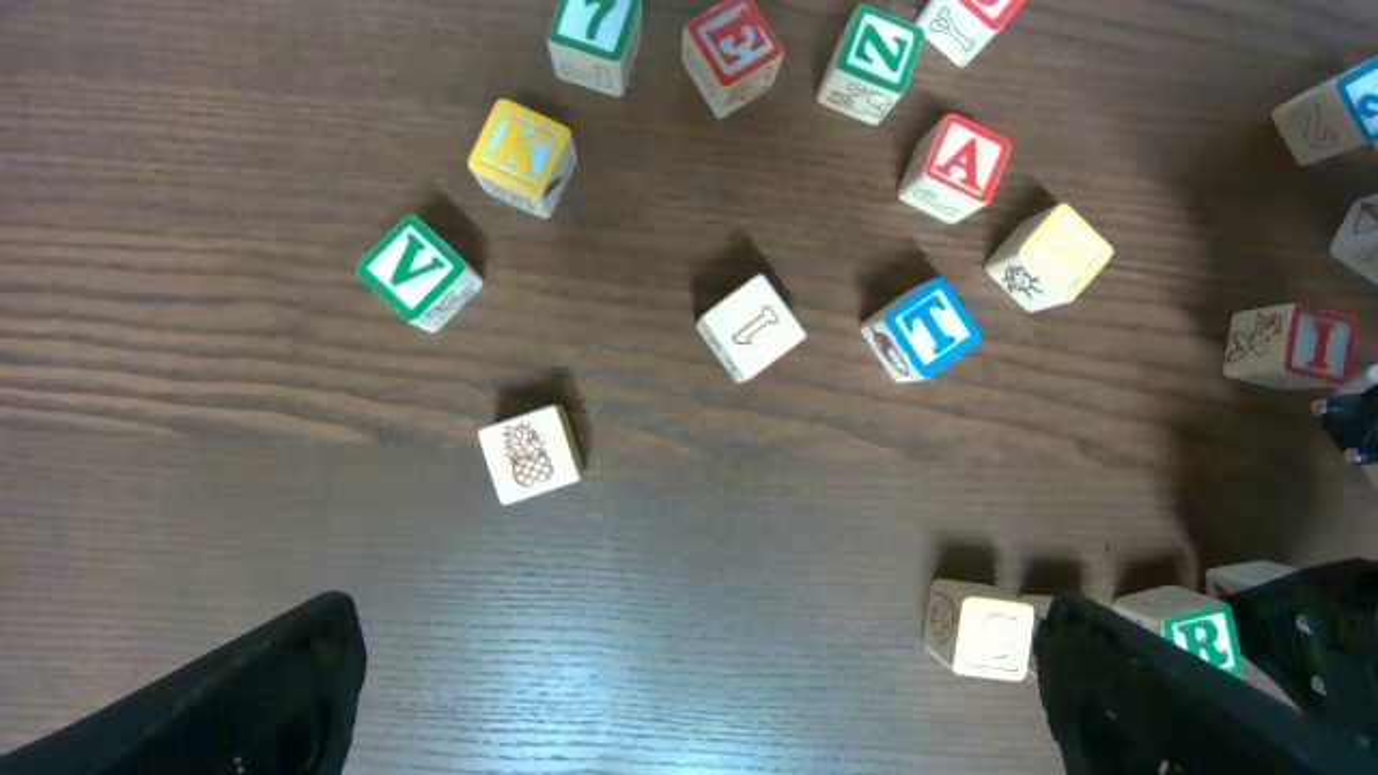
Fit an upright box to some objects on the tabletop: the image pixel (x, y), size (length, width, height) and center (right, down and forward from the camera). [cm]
1. wooden letter block: [420, 276]; [3.3, 3.0, 3.1]; [-10.3, -4.2, 27.4] cm
2. wooden letter block: [929, 328]; [3.4, 3.3, 3.1]; [9.3, -2.2, 28.8] cm
3. wooden letter block: [961, 164]; [3.4, 3.2, 3.1]; [10.8, -9.0, 29.2] cm
4. wooden letter block: [1056, 255]; [3.4, 3.2, 3.1]; [14.8, -5.3, 29.3] cm

